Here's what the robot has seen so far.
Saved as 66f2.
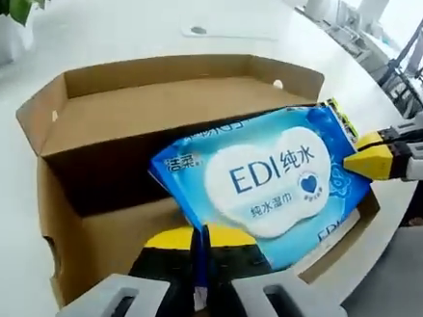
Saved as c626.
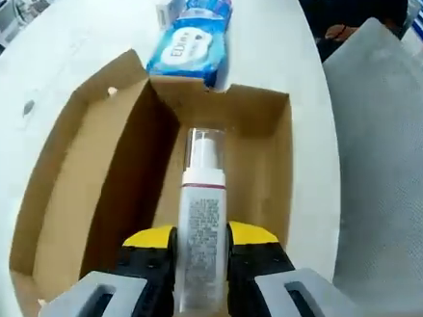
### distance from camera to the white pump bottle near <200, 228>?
Approx. 11 cm

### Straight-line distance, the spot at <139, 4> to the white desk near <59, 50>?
Approx. 27 cm

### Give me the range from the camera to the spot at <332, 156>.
Approx. 26 cm

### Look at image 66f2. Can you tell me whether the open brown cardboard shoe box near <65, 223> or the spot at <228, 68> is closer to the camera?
The open brown cardboard shoe box near <65, 223>

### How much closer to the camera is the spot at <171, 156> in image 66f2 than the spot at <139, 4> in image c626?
31 cm

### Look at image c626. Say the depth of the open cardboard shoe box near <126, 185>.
Approx. 19 cm

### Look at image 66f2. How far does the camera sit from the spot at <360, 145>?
Approx. 16 cm

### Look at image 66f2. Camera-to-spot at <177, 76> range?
Approx. 28 cm

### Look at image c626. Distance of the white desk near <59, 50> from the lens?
Approx. 37 cm

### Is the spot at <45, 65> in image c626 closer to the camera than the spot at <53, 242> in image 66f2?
No

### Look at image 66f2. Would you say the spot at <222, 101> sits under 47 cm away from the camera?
Yes

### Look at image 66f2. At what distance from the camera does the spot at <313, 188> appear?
Approx. 15 cm

